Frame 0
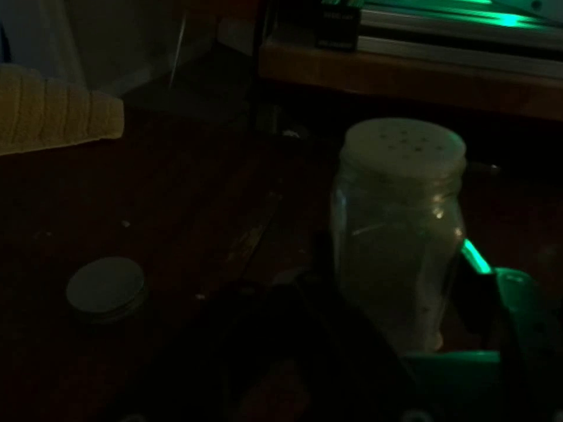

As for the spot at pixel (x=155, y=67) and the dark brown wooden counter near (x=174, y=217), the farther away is the spot at pixel (x=155, y=67).
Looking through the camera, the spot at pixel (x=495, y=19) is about fourteen inches away.
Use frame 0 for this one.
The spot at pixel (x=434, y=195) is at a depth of five inches.
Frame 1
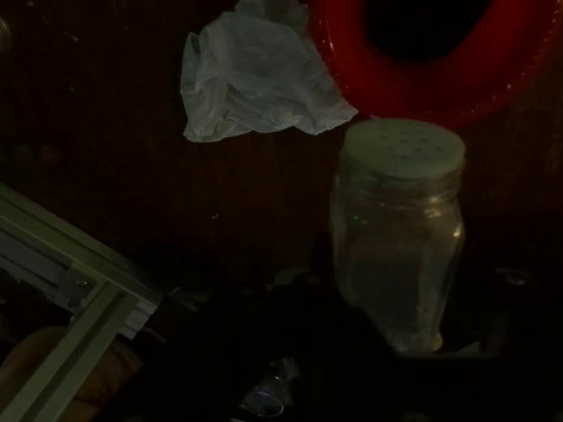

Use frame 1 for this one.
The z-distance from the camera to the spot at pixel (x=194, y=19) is thirteen inches.
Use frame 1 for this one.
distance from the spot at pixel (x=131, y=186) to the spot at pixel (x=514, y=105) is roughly fourteen inches
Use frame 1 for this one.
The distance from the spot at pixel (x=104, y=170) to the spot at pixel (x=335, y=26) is eleven inches.
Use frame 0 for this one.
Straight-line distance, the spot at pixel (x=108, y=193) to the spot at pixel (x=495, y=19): fourteen inches.
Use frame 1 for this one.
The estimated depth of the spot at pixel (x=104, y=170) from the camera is eighteen inches.
